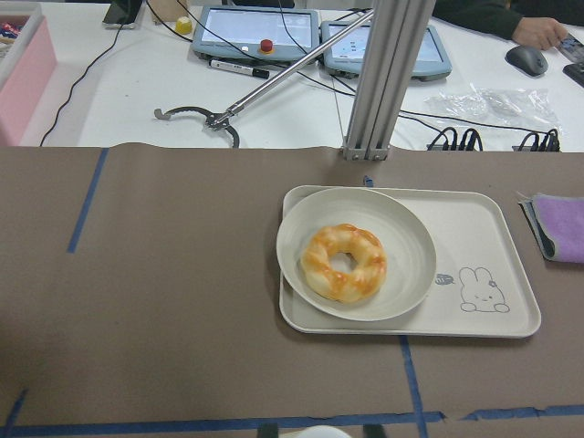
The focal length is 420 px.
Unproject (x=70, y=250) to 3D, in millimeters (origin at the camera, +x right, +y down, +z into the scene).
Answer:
(-276, 36, 529)

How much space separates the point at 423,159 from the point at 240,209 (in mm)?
305

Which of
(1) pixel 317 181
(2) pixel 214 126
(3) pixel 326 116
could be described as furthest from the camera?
(3) pixel 326 116

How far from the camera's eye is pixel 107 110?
0.86m

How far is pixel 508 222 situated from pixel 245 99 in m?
0.54

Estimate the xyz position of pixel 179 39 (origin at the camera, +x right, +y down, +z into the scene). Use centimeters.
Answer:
(-27.9, -44.9, 104.8)

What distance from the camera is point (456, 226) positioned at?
587mm

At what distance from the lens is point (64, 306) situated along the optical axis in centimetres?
48.1

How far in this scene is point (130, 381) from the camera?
434mm

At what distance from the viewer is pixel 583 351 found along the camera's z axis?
0.48 m

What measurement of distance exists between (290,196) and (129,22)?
2.571 feet

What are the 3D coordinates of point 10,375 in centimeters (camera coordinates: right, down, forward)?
(-28.7, 15.7, 43.0)

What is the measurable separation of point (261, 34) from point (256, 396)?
2.848 feet

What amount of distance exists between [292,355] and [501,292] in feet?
0.90

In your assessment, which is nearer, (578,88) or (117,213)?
(117,213)

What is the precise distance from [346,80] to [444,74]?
0.775 ft

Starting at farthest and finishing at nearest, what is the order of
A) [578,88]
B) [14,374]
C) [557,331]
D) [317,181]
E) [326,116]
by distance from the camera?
[578,88], [326,116], [317,181], [557,331], [14,374]

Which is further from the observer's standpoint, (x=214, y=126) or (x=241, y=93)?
(x=241, y=93)

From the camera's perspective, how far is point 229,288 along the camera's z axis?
508mm

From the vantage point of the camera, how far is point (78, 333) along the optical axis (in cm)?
46.2

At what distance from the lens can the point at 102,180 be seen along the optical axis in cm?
60.4

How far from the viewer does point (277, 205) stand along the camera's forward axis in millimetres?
594

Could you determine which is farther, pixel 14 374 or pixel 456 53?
pixel 456 53
